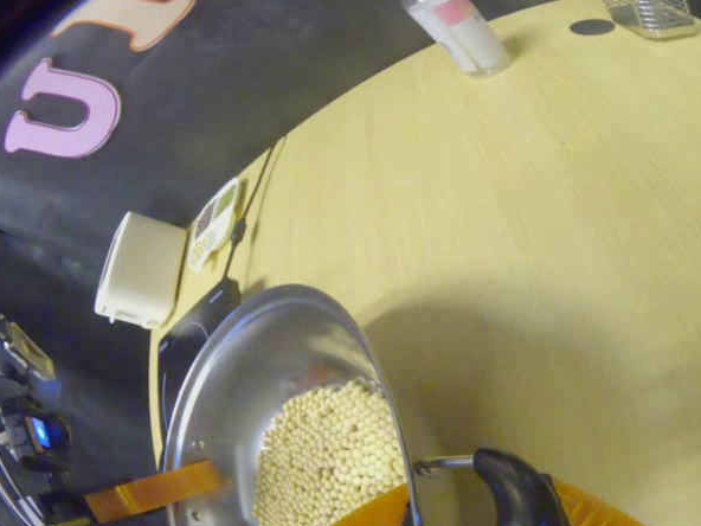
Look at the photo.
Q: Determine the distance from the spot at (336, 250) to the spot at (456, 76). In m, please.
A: approx 0.283 meters
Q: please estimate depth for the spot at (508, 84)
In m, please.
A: 0.348 meters from the camera.
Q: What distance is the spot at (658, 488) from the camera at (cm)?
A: 12.5 centimeters from the camera.
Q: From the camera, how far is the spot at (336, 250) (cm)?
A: I'd estimate 41.6 centimeters.
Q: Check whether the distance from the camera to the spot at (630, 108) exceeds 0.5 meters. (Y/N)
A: N
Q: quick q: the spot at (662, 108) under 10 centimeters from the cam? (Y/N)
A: N
